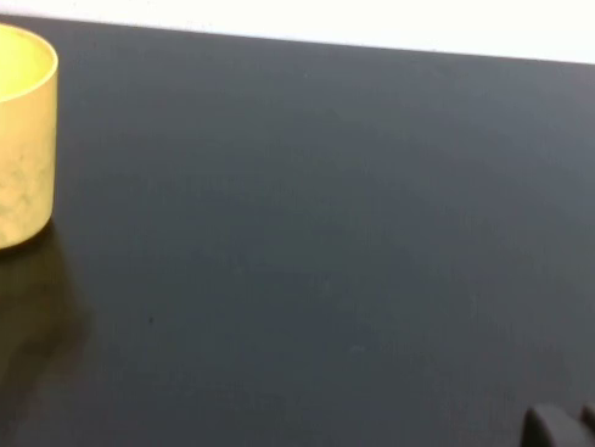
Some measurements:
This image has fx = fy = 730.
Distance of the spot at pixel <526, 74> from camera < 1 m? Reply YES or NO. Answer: YES
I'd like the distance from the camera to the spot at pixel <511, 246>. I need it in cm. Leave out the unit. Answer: 42.4
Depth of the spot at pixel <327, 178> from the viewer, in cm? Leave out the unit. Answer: 45.4
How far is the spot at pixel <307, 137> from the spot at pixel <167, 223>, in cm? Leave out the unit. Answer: 13.6
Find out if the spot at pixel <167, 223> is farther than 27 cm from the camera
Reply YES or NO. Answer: YES
